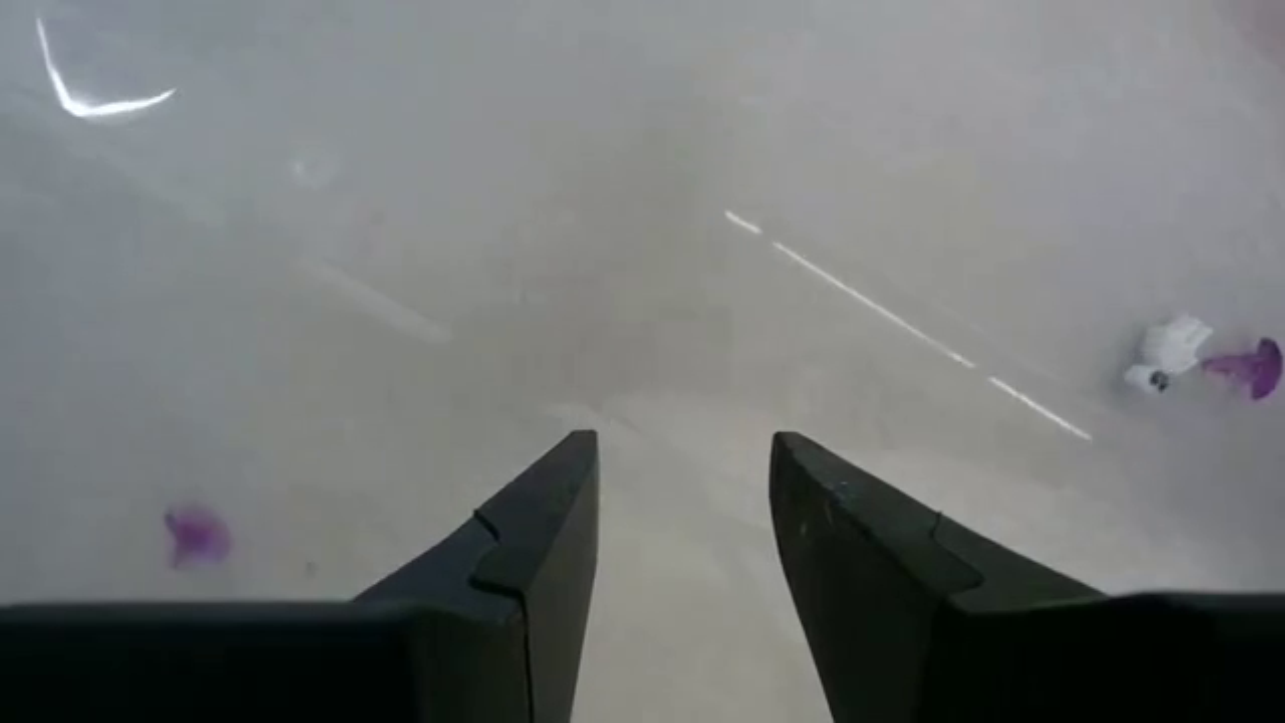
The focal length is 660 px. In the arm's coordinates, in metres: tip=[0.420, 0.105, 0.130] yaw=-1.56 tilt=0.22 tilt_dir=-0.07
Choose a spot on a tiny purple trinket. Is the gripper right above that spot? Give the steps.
Tiny purple trinket: at (197, 531)
Where the gripper would land: (662, 359)
Offset right in the image: about -0.166 m
Offset up in the image: about -0.060 m
Image right, in the arm's axes = (cos(yaw), sin(yaw)) = (cos(-1.56), sin(-1.56)) = (0.011, -1.000)
Image up, in the arm's axes = (-sin(yaw), cos(yaw)) = (1.000, 0.011)
Move = offset right * image right + offset up * image up = -0.166 * (0.011, -1.000) + (-0.060) * (1.000, 0.011) = (-0.062, 0.165) m
Target = tip + move = (0.420, 0.105) + (-0.062, 0.165) = (0.358, 0.270) m
Distance to move = sqrt((-0.062)^2 + 0.165^2) = 0.176 m
Lined up (within 0.02 m)? 0.176 >= 0.02, so no
